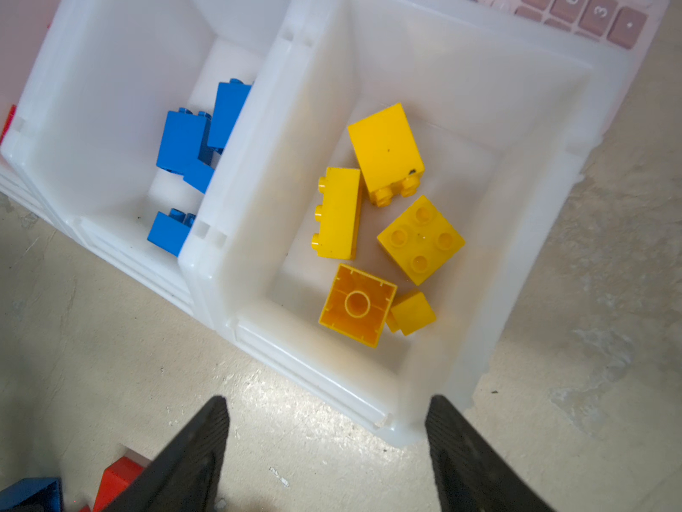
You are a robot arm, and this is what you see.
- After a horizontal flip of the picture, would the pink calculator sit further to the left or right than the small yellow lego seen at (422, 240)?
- Left
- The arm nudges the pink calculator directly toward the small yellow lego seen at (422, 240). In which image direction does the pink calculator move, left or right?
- Left
